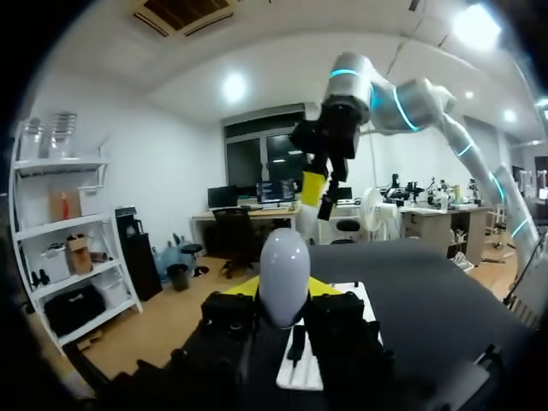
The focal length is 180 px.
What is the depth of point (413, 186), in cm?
157.5
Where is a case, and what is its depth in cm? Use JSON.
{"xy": [284, 272], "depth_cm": 8.0}
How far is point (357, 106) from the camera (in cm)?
25.1
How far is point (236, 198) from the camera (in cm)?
287.6
